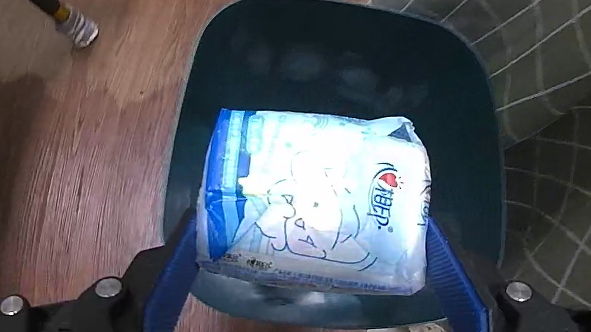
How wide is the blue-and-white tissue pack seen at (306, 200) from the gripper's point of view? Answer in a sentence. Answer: In reality, the blue-and-white tissue pack seen at (306, 200) is 71 mm wide.
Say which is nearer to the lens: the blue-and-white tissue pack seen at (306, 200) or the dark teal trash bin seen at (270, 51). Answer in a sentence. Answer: In this photo, of the blue-and-white tissue pack seen at (306, 200) and the dark teal trash bin seen at (270, 51), the one closer to the camera is the blue-and-white tissue pack.
